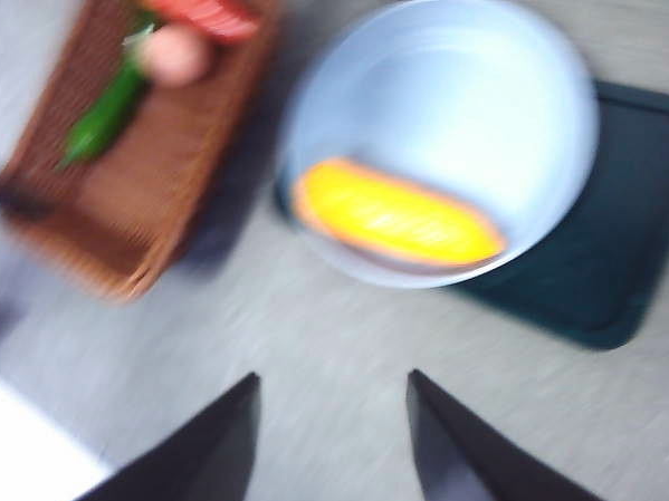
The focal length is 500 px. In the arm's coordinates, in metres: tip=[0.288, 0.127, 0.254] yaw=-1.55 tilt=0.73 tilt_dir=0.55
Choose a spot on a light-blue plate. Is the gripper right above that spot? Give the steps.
Light-blue plate: pixel (469, 100)
Going straight down, the gripper lands at: (474, 392)
Offset right in the image ~ 0.010 m
Offset up in the image ~ 0.195 m
Image right, in the arm's axes = (cos(yaw), sin(yaw)) = (cos(-1.55), sin(-1.55)) = (0.021, -1.000)
Image up, in the arm's axes = (-sin(yaw), cos(yaw)) = (1.000, 0.021)
Move = offset right * image right + offset up * image up = 0.010 * (0.021, -1.000) + 0.195 * (1.000, 0.021) = (0.195, -0.006) m
Goal = tip + move = (0.288, 0.127) + (0.195, -0.006) = (0.483, 0.121) m
Distance to move = sqrt(0.195**2 + (-0.006)**2) = 0.195 m
Lined up (within 0.02 m)? 0.195 >= 0.02, so no
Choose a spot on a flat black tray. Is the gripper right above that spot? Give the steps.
Flat black tray: pixel (590, 246)
Going straight down, the gripper lands at: (474, 392)
Offset right in the image ~ 0.074 m
Offset up in the image ~ 0.088 m
Image right, in the arm's axes = (cos(yaw), sin(yaw)) = (cos(-1.55), sin(-1.55)) = (0.021, -1.000)
Image up, in the arm's axes = (-sin(yaw), cos(yaw)) = (1.000, 0.021)
Move = offset right * image right + offset up * image up = 0.074 * (0.021, -1.000) + 0.088 * (1.000, 0.021) = (0.090, -0.072) m
Goal = tip + move = (0.288, 0.127) + (0.090, -0.072) = (0.378, 0.055) m
Distance to move = sqrt(0.090**2 + (-0.072)**2) = 0.115 m
Lined up (within 0.02 m)? 0.115 >= 0.02, so no
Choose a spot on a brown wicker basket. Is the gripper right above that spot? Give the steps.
Brown wicker basket: pixel (122, 201)
Going straight down, the gripper lands at: (474, 392)
Offset right in the image ~ -0.292 m
Offset up in the image ~ 0.162 m
Image right, in the arm's axes = (cos(yaw), sin(yaw)) = (cos(-1.55), sin(-1.55)) = (0.021, -1.000)
Image up, in the arm's axes = (-sin(yaw), cos(yaw)) = (1.000, 0.021)
Move = offset right * image right + offset up * image up = -0.292 * (0.021, -1.000) + 0.162 * (1.000, 0.021) = (0.156, 0.295) m
Goal = tip + move = (0.288, 0.127) + (0.156, 0.295) = (0.444, 0.422) m
Distance to move = sqrt(0.156**2 + 0.295**2) = 0.334 m
Lined up (within 0.02 m)? 0.334 >= 0.02, so no
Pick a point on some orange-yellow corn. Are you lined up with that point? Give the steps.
Orange-yellow corn: pixel (394, 220)
Going straight down, the gripper lands at: (474, 392)
Offset right in the image ~ -0.037 m
Offset up in the image ~ 0.106 m
Image right, in the arm's axes = (cos(yaw), sin(yaw)) = (cos(-1.55), sin(-1.55)) = (0.021, -1.000)
Image up, in the arm's axes = (-sin(yaw), cos(yaw)) = (1.000, 0.021)
Move = offset right * image right + offset up * image up = -0.037 * (0.021, -1.000) + 0.106 * (1.000, 0.021) = (0.105, 0.039) m
Goal = tip + move = (0.288, 0.127) + (0.105, 0.039) = (0.393, 0.166) m
Distance to move = sqrt(0.105**2 + 0.039**2) = 0.112 m
Lined up (within 0.02 m)? 0.112 >= 0.02, so no
